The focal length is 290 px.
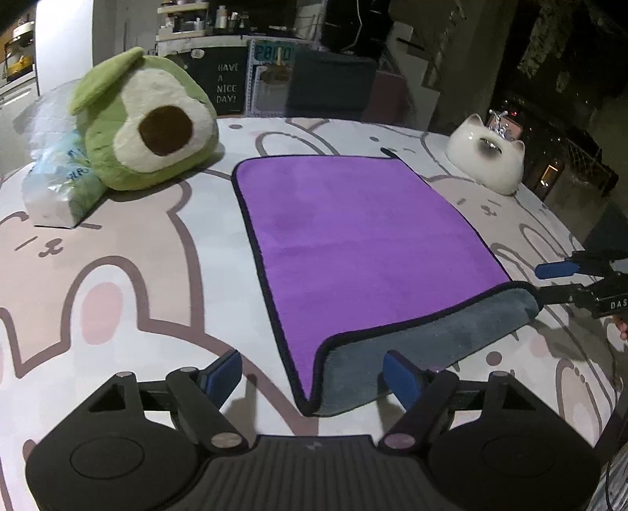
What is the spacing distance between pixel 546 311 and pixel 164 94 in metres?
0.537

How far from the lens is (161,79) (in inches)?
9.63

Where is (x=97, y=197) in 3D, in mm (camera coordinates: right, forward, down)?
(-251, 262, -104)

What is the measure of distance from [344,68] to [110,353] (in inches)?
48.30

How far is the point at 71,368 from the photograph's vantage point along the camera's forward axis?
158 millimetres

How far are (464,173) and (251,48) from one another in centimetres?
167.4

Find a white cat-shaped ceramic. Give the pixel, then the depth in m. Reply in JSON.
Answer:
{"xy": [489, 157], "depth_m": 0.446}

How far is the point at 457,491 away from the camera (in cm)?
4.0

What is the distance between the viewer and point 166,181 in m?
0.316

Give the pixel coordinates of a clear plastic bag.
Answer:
[59,177]

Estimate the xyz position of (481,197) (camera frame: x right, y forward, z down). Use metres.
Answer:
(0.300, 0.443, -0.159)

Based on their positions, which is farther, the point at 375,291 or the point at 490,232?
the point at 490,232

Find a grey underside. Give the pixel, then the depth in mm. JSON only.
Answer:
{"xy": [424, 338], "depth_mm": 215}

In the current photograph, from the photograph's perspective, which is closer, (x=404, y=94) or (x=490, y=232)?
(x=490, y=232)

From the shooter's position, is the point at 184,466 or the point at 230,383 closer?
the point at 184,466

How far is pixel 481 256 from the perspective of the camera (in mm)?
319

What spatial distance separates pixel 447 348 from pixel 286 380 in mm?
128

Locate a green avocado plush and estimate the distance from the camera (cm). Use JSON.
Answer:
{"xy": [145, 122], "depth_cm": 24.5}

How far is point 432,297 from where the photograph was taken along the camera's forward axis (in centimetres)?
26.0

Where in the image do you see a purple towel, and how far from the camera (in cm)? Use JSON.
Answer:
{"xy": [353, 240], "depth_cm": 28.9}

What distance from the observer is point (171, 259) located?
0.241 m

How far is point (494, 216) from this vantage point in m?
0.408
